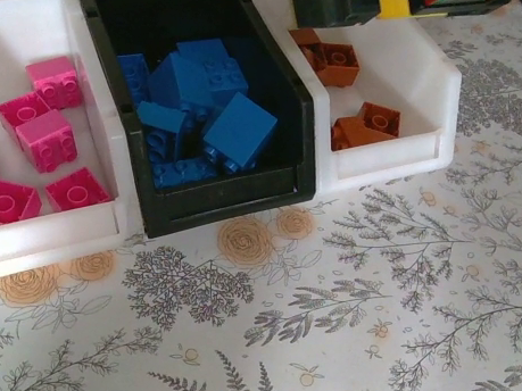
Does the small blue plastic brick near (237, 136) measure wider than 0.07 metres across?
nope
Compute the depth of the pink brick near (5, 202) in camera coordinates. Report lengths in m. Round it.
Around 0.28 metres.
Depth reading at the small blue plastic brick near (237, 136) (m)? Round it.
The small blue plastic brick near (237, 136) sits about 0.29 metres away.
